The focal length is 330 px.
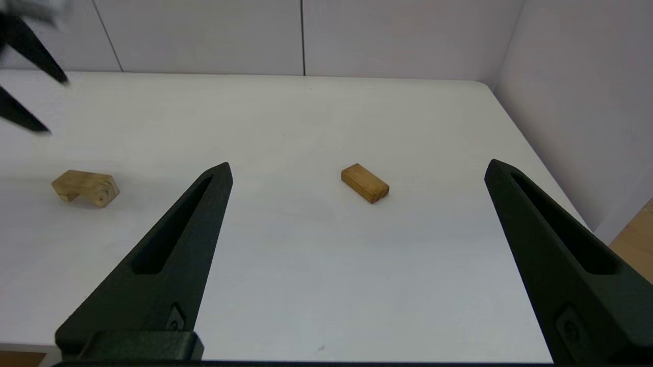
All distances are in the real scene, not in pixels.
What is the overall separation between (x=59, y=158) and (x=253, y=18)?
0.41m

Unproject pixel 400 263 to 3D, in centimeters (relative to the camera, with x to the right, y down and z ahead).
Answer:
(8.1, 8.6, 36.3)

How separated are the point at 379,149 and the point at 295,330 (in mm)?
314

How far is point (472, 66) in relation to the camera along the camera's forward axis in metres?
0.69

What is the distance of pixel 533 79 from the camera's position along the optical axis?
57.4cm

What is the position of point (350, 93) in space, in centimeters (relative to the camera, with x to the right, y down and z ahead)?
(4.7, -18.8, 67.1)

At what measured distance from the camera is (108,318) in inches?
2.55

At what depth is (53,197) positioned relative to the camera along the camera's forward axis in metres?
0.44

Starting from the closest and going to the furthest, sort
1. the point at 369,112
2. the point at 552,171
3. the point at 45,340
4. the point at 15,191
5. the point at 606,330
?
the point at 606,330 → the point at 45,340 → the point at 15,191 → the point at 552,171 → the point at 369,112

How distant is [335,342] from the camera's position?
0.30 meters

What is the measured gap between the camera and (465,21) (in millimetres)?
629

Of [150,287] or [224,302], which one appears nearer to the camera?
[150,287]

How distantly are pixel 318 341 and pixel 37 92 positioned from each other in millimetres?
763

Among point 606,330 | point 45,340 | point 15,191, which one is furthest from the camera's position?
point 15,191

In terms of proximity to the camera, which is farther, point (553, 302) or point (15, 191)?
point (15, 191)

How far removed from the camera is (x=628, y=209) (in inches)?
15.31

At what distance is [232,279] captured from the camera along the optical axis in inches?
13.64

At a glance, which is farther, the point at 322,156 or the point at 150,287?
the point at 322,156

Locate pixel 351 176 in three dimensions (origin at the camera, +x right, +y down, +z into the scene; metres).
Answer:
(0.033, -0.013, 0.445)

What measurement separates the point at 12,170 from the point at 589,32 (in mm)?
843

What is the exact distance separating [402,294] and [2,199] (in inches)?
20.66

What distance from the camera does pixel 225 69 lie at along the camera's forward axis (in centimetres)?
70.9

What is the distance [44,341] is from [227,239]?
0.18 metres
